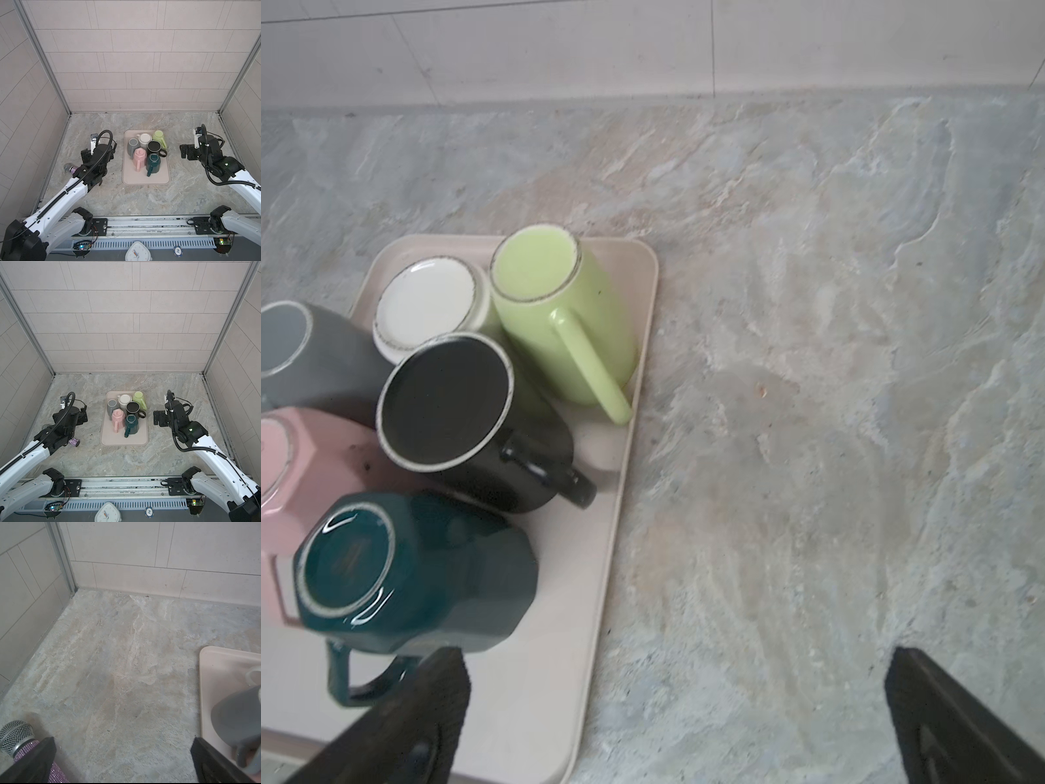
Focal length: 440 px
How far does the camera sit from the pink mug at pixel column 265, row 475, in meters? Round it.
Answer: 0.22 m
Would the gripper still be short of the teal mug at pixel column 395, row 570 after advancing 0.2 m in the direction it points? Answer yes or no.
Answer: No
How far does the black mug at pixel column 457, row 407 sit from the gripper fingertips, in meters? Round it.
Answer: 0.20 m
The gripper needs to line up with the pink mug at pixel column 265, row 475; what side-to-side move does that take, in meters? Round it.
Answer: Left: 0.20 m
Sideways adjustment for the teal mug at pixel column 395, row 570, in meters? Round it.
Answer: Left: 0.12 m
